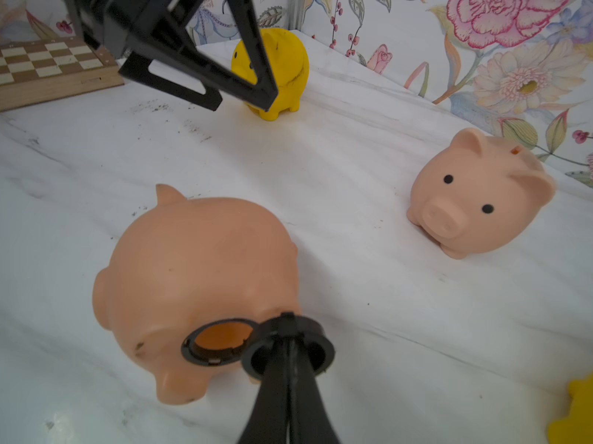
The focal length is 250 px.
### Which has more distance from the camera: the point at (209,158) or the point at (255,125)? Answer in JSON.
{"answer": "point at (255,125)"}

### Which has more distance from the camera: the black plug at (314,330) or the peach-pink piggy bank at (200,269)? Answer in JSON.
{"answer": "peach-pink piggy bank"}

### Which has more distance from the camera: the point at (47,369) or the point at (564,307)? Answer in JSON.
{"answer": "point at (564,307)"}

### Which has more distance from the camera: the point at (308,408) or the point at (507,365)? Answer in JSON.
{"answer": "point at (507,365)"}

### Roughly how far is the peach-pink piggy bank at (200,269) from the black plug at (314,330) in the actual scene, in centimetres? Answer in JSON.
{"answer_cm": 5.9}

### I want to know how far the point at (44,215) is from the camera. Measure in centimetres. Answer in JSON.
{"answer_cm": 22.6}

